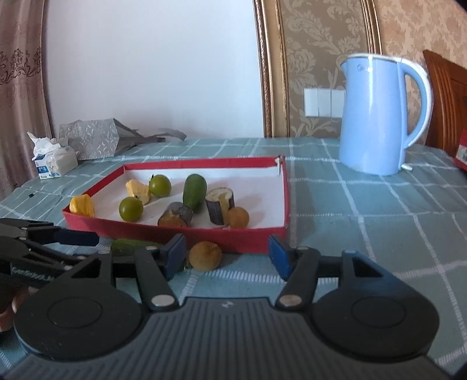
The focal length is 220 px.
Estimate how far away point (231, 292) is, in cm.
17.7
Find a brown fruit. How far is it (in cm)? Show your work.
Location: (205, 255)
Edges: (200, 271), (210, 241)
Size in the image = sqrt((210 - 200)^2 + (271 - 241)^2) = 32 px
Real size ≈ 3.0 cm
Distance from the camera = focal length * real size / size in the image = 220 * 3.0 / 32 = 20.6 cm
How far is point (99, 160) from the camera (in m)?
0.60
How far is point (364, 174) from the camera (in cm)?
35.3
